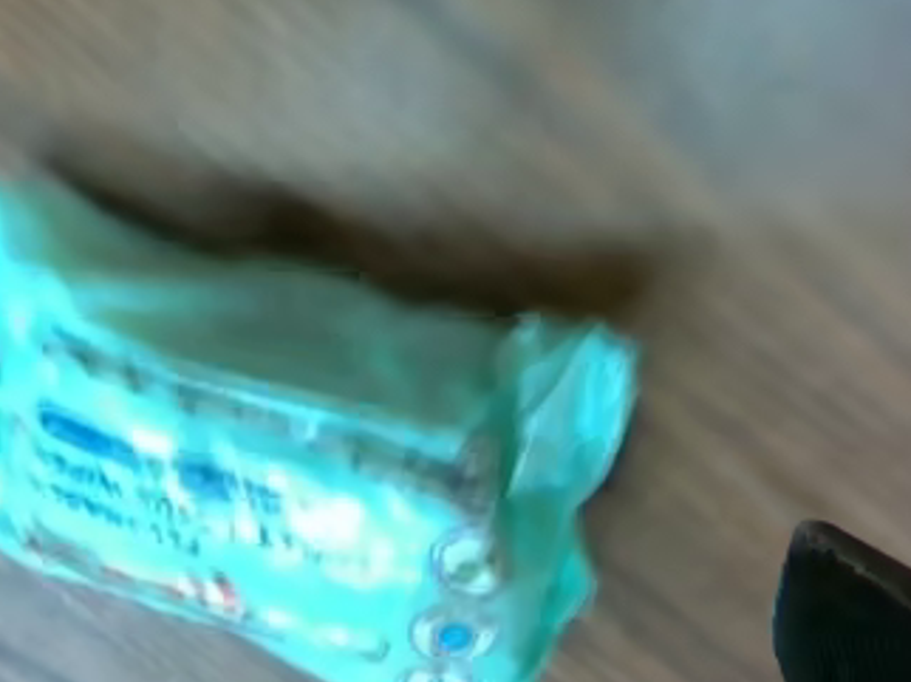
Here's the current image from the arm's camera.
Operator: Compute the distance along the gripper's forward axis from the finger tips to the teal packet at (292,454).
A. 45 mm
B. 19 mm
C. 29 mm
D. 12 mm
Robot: A
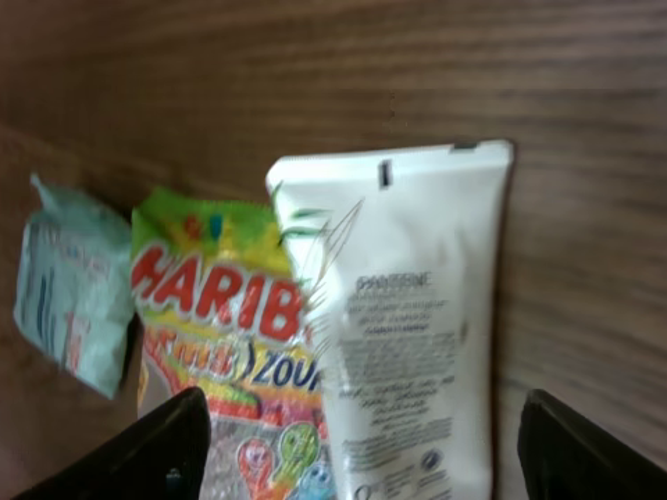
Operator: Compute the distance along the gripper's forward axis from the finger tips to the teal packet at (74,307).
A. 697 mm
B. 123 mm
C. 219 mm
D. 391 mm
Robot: B
